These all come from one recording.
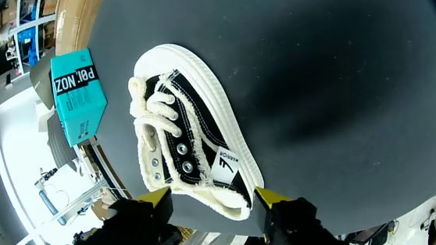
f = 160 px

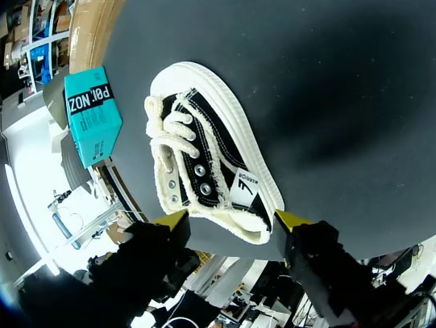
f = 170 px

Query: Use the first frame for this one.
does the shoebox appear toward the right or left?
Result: Left.
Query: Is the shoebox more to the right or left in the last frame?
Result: Left.
